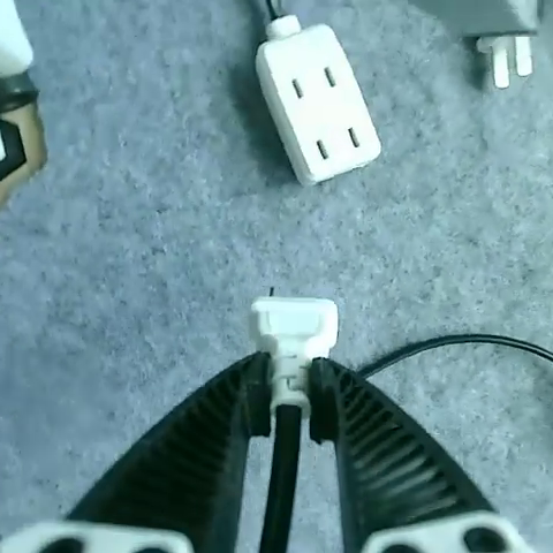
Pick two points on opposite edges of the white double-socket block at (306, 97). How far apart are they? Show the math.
Real size ≈ 3.1 cm
Endpoints: (271, 112), (355, 78)
Size in the image = √((355 − 271)² + (112 − 78)²) = 91 px
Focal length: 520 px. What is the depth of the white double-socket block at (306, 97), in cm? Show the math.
Distance = focal length × real size ÷ size in the image = 520 × 3.1 ÷ 91 = 17.7 cm
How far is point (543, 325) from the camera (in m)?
0.227
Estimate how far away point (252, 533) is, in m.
0.210
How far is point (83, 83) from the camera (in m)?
0.176
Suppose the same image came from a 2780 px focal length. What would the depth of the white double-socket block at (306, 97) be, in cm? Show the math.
Distance = focal length × real size ÷ size in the image = 2780 × 3.1 ÷ 91 = 94.7 cm
